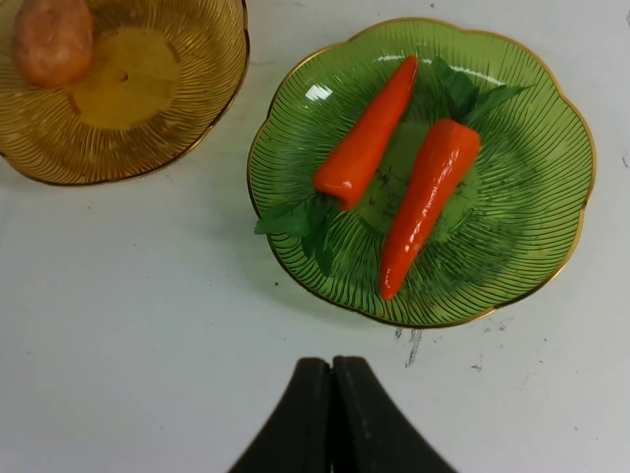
What's the camera's distance to the surface at (207,431), in inches?
=> The surface at (207,431) sits about 16.9 in away.
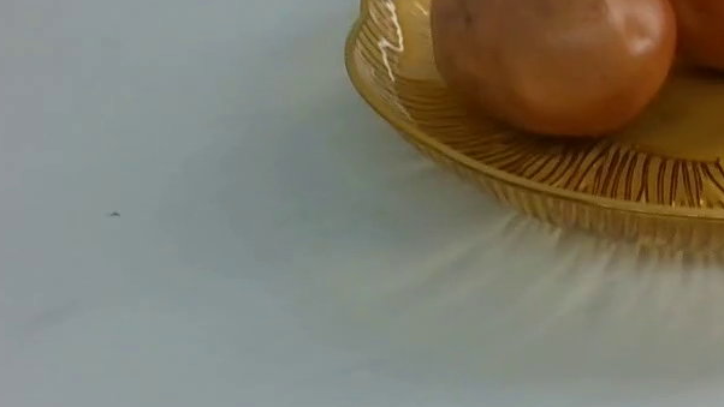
What's the camera's distance to the surface at (134,276), in inches?
=> The surface at (134,276) sits about 13.3 in away.
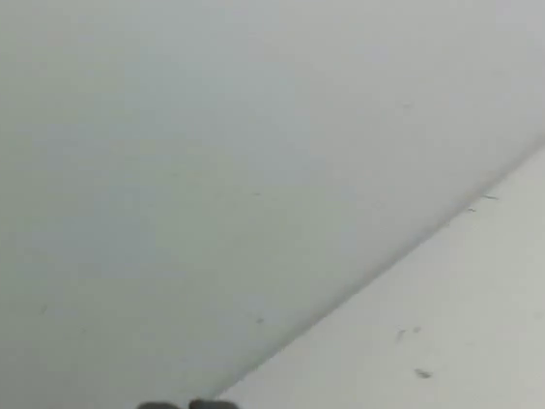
What's the camera's distance to the surface at (543,16), in inches?
=> The surface at (543,16) sits about 27.4 in away.
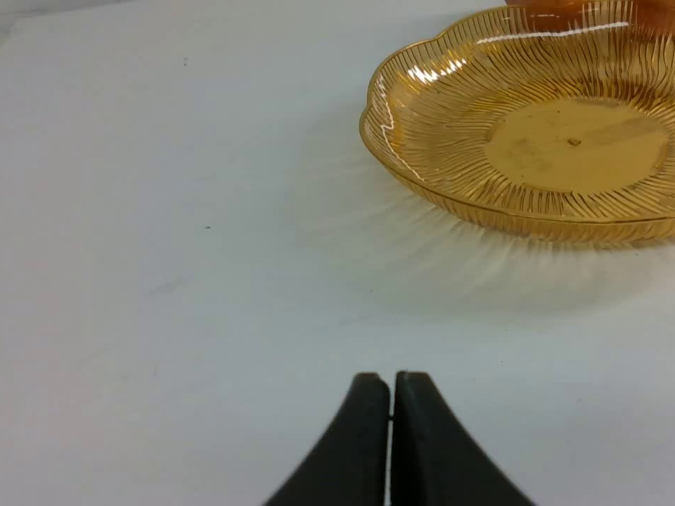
What's the camera's distance to the surface at (72,357), in inches?
=> The surface at (72,357) sits about 12.0 in away.
